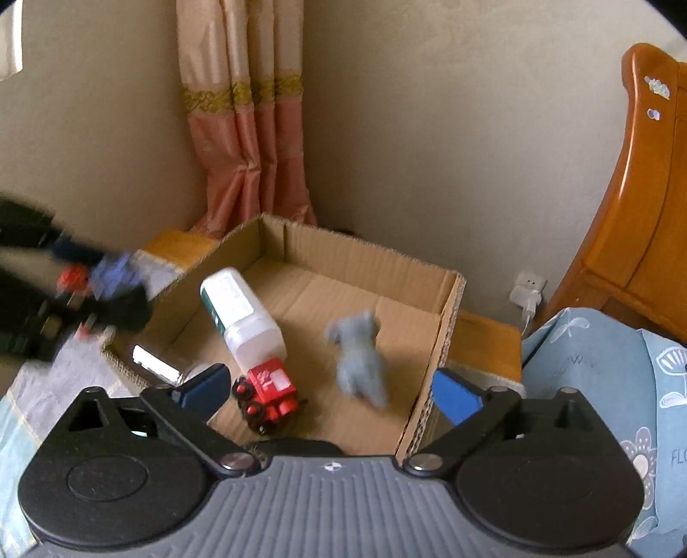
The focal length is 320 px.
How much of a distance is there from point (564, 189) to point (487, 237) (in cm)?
25.6

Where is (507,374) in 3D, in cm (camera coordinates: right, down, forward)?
(19.6, 8.9, 31.2)

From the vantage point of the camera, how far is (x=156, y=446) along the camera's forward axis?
0.182ft

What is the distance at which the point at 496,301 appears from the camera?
87.5 cm

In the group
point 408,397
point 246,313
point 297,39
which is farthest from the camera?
point 297,39

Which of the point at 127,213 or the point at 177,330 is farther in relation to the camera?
the point at 127,213

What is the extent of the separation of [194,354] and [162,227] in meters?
0.51

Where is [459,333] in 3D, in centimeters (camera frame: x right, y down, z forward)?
(14.8, 4.5, 35.2)

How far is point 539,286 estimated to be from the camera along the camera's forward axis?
76.9cm

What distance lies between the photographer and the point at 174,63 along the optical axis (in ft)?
1.57

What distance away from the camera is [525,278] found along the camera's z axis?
0.78m

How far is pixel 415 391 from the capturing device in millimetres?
281

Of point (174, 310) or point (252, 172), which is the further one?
point (252, 172)

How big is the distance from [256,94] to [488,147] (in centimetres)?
53.2

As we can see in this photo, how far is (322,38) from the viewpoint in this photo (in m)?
0.63

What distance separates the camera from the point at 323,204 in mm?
972

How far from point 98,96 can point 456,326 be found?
0.70 m

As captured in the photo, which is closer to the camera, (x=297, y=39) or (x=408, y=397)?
(x=408, y=397)

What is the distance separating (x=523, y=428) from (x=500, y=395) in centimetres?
1.3

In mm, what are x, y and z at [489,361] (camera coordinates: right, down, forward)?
(177, 75, 325)

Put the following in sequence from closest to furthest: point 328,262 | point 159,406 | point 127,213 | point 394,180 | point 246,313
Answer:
point 159,406
point 246,313
point 328,262
point 127,213
point 394,180

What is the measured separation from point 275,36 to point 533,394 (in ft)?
2.90

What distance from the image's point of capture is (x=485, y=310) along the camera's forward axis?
91.5 cm
